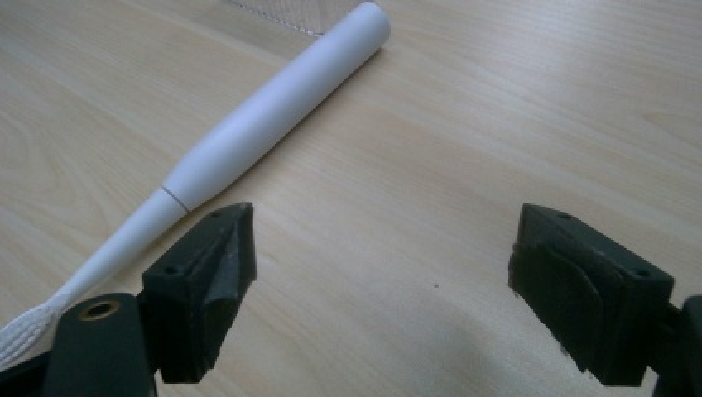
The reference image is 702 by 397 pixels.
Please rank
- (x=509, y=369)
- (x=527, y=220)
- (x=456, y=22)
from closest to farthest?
(x=527, y=220) → (x=509, y=369) → (x=456, y=22)

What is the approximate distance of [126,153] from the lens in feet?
0.617

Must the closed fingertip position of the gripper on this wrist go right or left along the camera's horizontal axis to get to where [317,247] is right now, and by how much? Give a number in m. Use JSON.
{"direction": "left", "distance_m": 0.023}

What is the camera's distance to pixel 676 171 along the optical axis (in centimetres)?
15.9

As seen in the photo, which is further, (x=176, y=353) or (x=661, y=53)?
(x=661, y=53)

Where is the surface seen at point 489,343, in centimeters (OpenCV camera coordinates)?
(5.0, 5.2, 12.8)

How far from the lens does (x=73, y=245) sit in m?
0.161

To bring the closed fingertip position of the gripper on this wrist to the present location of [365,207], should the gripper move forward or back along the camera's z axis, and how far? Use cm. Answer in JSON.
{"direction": "forward", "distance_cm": 4.8}

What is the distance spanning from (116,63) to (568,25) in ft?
0.933

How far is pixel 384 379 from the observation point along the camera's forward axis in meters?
0.124

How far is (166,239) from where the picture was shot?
0.530 ft

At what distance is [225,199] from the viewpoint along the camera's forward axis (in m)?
0.168

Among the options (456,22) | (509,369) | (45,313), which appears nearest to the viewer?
(509,369)

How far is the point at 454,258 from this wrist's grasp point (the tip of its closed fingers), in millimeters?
50

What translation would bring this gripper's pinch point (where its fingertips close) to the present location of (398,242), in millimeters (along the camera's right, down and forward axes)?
(11, 12, 38)

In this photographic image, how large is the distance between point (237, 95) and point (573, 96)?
0.183 metres

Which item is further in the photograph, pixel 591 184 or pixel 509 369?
pixel 591 184

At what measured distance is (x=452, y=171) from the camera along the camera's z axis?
16.8 cm

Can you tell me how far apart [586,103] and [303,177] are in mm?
150

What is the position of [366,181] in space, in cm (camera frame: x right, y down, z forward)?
(0.8, -0.8, 16.8)

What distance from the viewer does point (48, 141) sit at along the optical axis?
19.7cm

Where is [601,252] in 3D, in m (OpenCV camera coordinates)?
(0.048, 0.010, 0.069)

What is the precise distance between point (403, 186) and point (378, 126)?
0.038m

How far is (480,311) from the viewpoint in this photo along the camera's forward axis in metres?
0.134

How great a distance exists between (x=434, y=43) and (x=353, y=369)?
0.186m

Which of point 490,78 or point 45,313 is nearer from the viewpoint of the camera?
point 45,313

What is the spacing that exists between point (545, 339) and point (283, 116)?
144 mm
